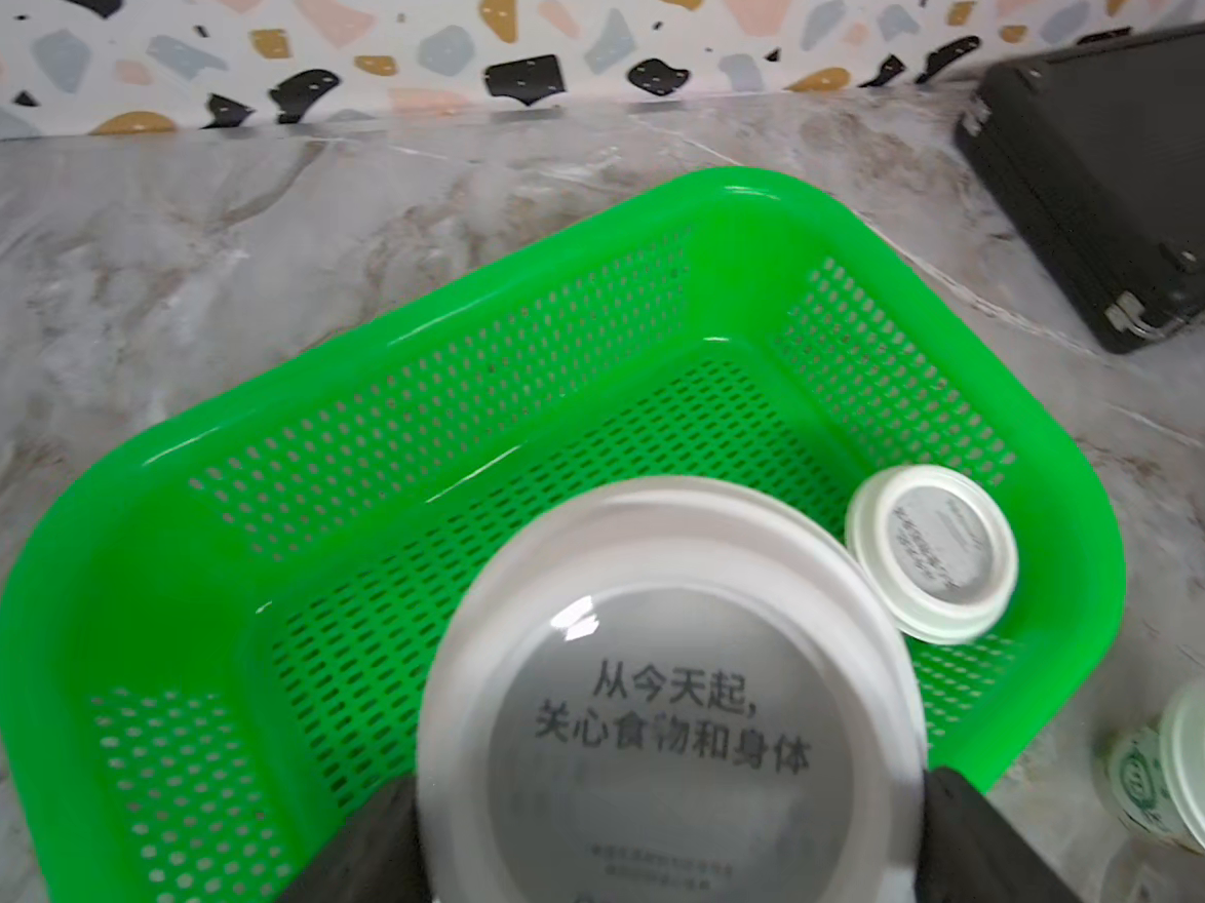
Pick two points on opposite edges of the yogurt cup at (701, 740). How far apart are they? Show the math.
Actual size ≈ 6.5 cm
Edge pixels: (417, 740), (927, 740)
Size in the image = 927 − 417 = 510 px
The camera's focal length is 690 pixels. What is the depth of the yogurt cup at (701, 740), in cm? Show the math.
Depth = focal length × actual size / size in the image = 690 × 6.5 / 510 = 8.8 cm
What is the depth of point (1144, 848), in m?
0.323
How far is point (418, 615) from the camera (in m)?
0.323
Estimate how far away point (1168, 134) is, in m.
0.464
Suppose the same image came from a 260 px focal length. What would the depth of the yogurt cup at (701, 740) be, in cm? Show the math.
Depth = focal length × actual size / size in the image = 260 × 6.5 / 510 = 3.3 cm
